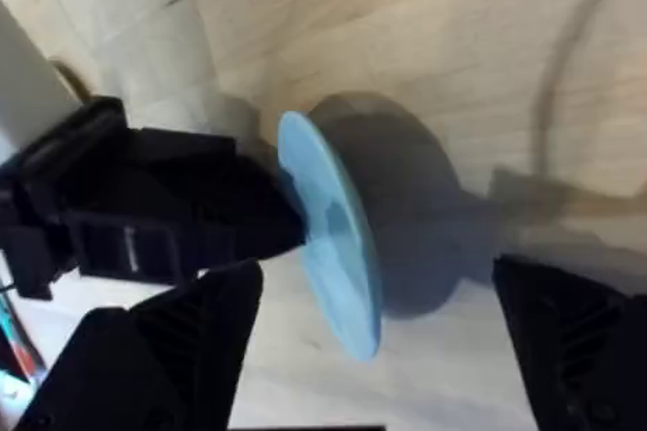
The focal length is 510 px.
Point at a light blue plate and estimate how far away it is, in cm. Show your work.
Pixel: (337, 252)
Edge pixels: (306, 117), (363, 360)
Apparent size = √((363 - 306)² + (360 - 117)²) = 250 px
Physical size ≈ 10.4 cm
Distance from the camera = focal length · physical size / apparent size = 510 · 10.4 / 250 = 21.2 cm
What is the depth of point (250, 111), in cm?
27.8
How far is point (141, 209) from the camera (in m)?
0.22
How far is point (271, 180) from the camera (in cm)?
28.2
